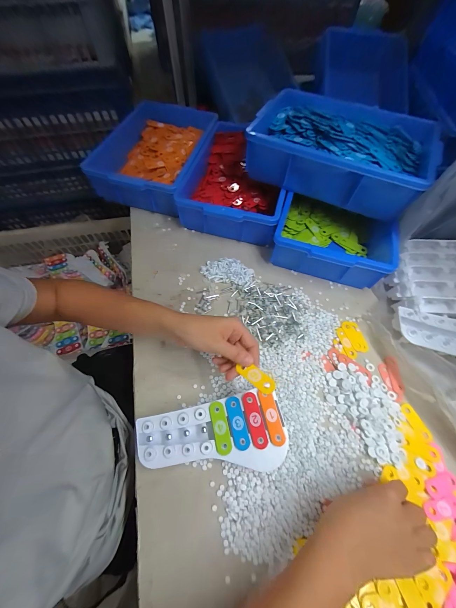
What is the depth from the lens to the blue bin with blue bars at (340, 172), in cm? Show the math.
Edge pixels: (246, 134), (435, 177)
True size across the line of sight ~ 44.0 cm
Size in pixels = sqrt((435 - 246)**2 + (177 - 134)**2) = 194 px
Focal length ~ 220 px
Depth = focal length * true size / size in pixels = 220 * 44.0 / 194 = 49.9 cm
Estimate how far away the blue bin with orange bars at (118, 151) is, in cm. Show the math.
Edge pixels: (165, 103), (122, 205)
True size across the line of sight ~ 30.2 cm
Size in pixels = sqrt((165 - 122)**2 + (205 - 103)**2) = 111 px
Depth = focal length * true size / size in pixels = 220 * 30.2 / 111 = 59.9 cm
